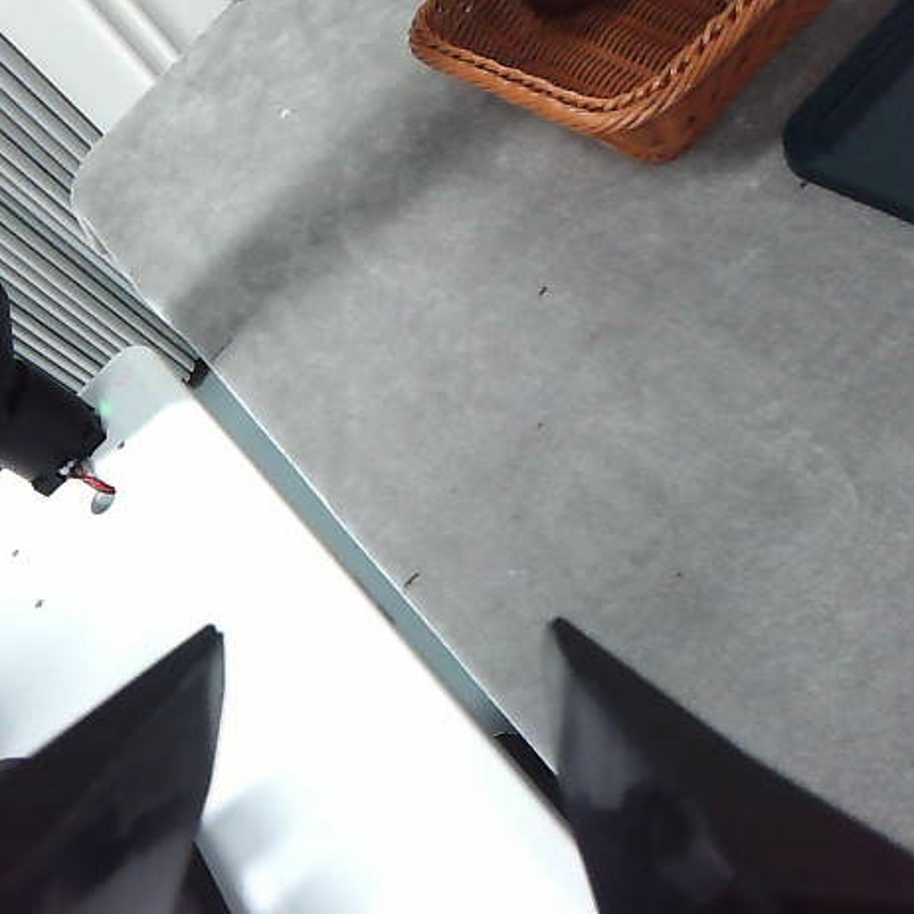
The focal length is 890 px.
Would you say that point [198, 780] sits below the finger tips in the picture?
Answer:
yes
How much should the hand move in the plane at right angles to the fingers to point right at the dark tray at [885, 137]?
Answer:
right: 0.215 metres; up: 0.053 metres
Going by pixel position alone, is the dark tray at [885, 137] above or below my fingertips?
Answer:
above
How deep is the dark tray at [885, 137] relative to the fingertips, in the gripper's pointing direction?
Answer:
0.298 metres
